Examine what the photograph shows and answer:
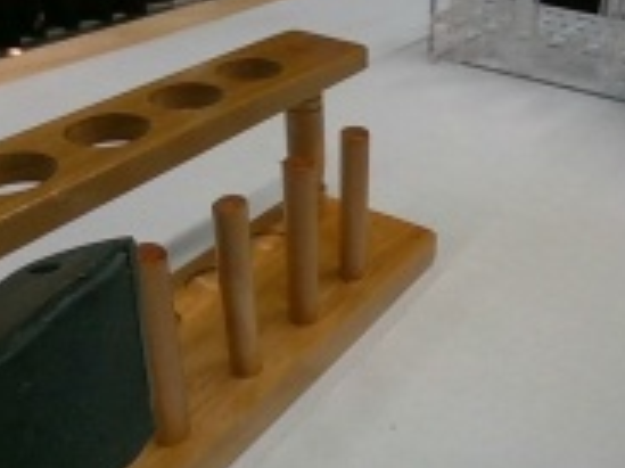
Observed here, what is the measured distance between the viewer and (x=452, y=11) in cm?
49.4

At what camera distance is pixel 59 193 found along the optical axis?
0.19 meters

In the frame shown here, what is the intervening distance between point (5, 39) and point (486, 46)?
2167 mm

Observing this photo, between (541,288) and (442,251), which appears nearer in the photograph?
(541,288)

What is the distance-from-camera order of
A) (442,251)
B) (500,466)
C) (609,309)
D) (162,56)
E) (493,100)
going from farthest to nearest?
(162,56) → (493,100) → (442,251) → (609,309) → (500,466)

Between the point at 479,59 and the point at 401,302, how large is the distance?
27.9cm

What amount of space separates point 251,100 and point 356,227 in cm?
5.7

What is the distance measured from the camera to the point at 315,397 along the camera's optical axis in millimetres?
241

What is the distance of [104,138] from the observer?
222 mm

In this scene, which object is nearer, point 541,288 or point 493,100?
point 541,288

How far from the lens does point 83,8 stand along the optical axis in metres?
2.52

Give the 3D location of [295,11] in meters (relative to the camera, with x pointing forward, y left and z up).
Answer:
(0.619, 0.012, 0.182)

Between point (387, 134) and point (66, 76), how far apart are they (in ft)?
0.70

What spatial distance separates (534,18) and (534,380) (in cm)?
30.3

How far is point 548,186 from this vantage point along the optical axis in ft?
1.17

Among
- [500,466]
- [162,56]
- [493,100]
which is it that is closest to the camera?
[500,466]

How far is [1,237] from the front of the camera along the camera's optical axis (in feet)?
0.58

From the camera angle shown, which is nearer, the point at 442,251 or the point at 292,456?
the point at 292,456

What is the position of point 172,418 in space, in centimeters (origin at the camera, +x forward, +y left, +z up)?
(20.5, 3.6, -4.9)

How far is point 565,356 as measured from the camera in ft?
0.82

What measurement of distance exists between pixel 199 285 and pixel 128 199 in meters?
0.10

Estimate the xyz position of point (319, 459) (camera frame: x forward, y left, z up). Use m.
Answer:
(0.219, -0.003, -0.066)

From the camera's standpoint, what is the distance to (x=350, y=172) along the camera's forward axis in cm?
24.5
